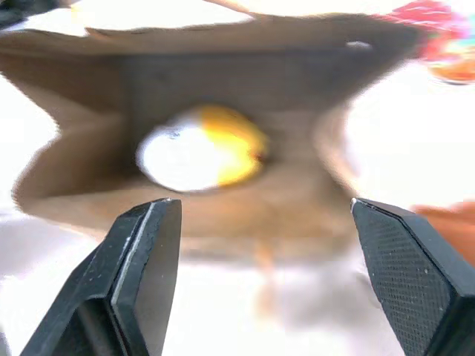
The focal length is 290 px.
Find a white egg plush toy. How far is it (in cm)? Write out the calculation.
Location: (208, 148)
Opposite edges: (193, 108), (209, 189)
Size in the image = sqrt((209 - 193)^2 + (189 - 108)^2) = 83 px
Physical size ≈ 5.9 cm
Distance from the camera = focal length * physical size / size in the image = 290 * 5.9 / 83 = 20.6 cm
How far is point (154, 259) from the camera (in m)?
0.068
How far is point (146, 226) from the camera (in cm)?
7.2
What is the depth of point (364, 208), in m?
0.096
